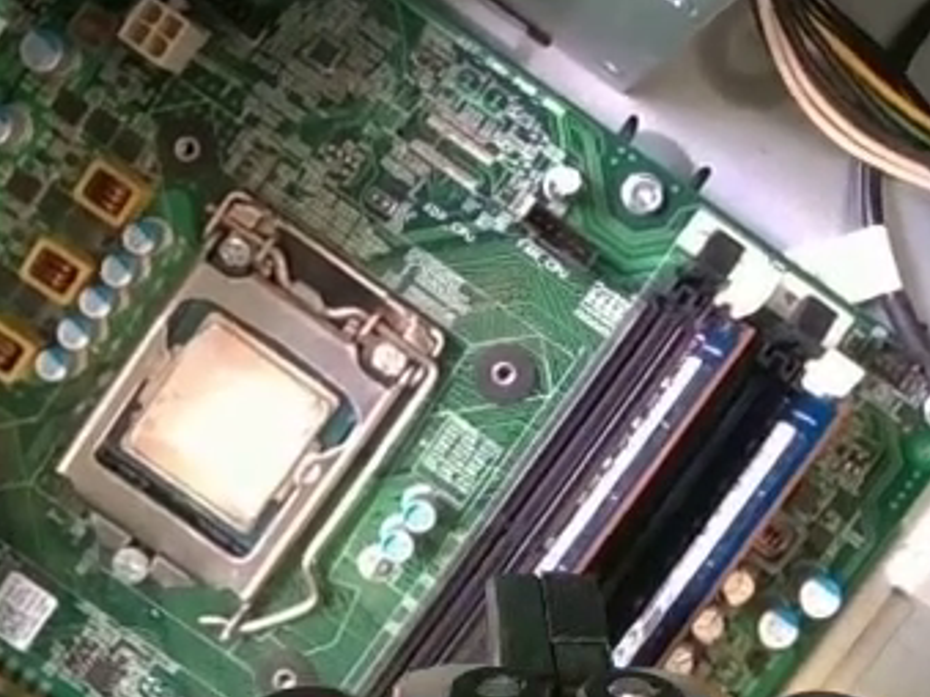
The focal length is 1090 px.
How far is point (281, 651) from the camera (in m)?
0.214
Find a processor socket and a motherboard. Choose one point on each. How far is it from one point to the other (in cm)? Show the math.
Processor socket: pixel (283, 369), depth: about 20.7 cm
Motherboard: pixel (163, 314), depth: about 20.7 cm
Gap in the image plane: about 2.5 cm
Depth gap = 20.7 - 20.7 = 0.0 cm
Distance = sqrt(gap in the image plane^2 + depth gap^2) = sqrt(2.5^2 + 0.0^2) = 2.5 cm
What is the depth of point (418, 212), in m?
0.209
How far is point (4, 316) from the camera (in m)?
0.209
